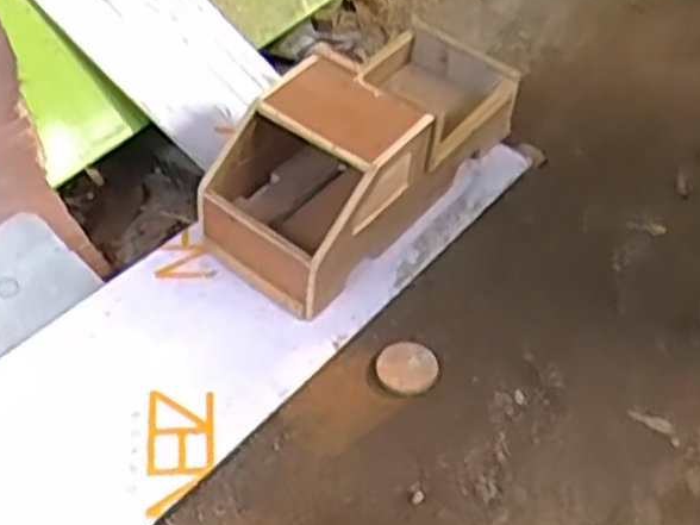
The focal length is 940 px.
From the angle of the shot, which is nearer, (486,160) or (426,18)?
(486,160)

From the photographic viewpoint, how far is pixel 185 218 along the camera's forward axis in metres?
1.124

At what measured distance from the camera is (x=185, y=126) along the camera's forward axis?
1116mm

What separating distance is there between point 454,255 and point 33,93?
50.9 cm

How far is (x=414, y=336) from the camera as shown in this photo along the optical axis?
986 mm

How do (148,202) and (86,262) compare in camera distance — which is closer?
(86,262)

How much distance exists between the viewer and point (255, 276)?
999 mm

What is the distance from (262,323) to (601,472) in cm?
37.1

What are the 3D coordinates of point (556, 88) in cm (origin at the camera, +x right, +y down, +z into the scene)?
(27.5, -23.1, 125.3)

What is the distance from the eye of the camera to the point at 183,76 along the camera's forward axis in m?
1.125

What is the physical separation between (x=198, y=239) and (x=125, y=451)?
0.893ft

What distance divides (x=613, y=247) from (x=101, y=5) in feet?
2.144

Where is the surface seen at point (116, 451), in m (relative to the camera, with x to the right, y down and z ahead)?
(-0.218, 0.176, 0.867)

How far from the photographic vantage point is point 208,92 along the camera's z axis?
1136 millimetres

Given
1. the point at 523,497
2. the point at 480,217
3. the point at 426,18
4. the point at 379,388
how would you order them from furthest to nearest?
the point at 426,18
the point at 480,217
the point at 379,388
the point at 523,497

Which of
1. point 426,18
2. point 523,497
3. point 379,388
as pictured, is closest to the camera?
point 523,497

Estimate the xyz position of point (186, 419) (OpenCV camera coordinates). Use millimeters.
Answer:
(-158, 152, 903)

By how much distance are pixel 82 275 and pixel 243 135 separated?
0.227 metres

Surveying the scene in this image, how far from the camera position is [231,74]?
3.785 ft

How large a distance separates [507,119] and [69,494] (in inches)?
26.82

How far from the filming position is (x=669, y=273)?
104.9 cm

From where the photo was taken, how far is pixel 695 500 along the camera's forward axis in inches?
34.05
